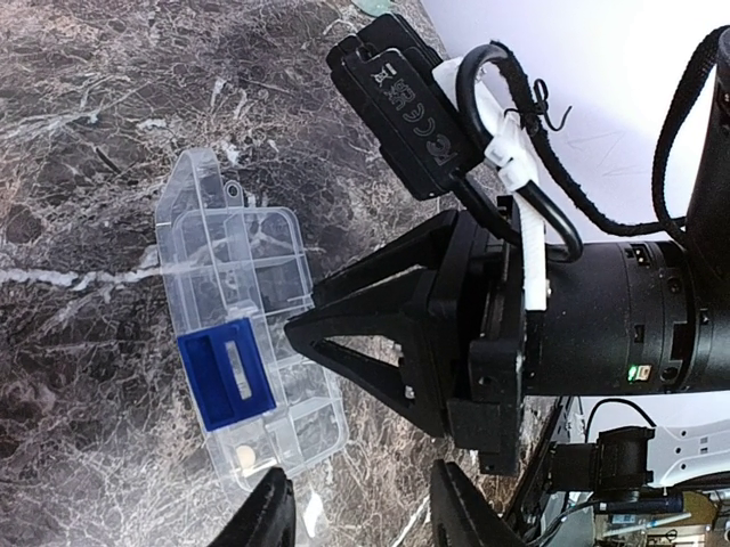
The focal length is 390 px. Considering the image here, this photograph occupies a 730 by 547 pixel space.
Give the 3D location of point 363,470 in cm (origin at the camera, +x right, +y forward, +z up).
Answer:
(0.5, 21.7, -11.8)

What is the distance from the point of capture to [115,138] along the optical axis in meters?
0.151

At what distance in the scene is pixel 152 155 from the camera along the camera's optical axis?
16.4 cm

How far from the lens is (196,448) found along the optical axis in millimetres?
152

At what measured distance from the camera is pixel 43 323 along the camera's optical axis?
0.117 metres

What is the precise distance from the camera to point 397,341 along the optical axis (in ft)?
0.407

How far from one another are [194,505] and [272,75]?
0.249 meters

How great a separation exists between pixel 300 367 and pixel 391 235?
0.411 feet

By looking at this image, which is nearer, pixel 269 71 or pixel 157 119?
pixel 157 119

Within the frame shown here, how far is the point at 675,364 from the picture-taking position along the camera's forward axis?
0.092 meters

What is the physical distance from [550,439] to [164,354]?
463 millimetres

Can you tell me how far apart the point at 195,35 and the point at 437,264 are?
0.631ft

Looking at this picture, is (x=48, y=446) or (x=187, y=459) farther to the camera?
(x=187, y=459)

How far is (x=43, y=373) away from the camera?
11.4 cm

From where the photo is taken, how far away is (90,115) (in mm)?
143

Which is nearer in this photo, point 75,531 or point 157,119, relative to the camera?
point 75,531

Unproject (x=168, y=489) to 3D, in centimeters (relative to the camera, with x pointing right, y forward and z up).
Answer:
(-8.0, 13.7, -9.2)

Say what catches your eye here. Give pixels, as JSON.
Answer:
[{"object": "small pale round pill", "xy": [245, 457]}]
